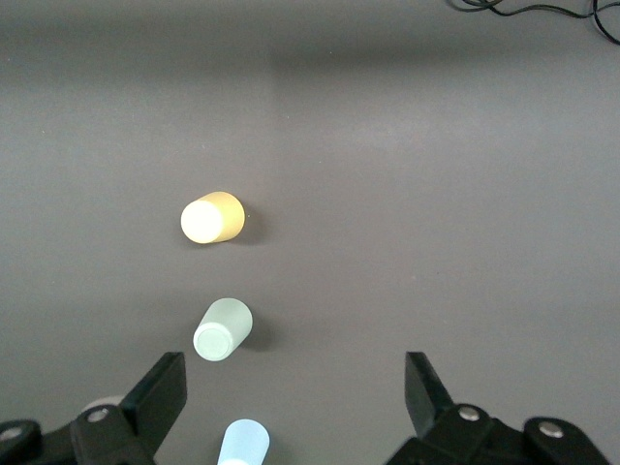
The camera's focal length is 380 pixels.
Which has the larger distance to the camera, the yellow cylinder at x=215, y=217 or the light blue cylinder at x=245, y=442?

the light blue cylinder

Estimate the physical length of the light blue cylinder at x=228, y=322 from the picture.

approx. 10.2 cm

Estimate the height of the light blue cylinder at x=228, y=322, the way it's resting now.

approx. 9.0 cm

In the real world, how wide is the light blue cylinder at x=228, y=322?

approx. 6.3 cm

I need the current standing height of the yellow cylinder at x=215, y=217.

approx. 9.2 cm

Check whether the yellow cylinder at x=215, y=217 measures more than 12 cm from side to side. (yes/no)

no

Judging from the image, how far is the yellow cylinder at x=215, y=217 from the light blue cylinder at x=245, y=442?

approx. 36.0 cm

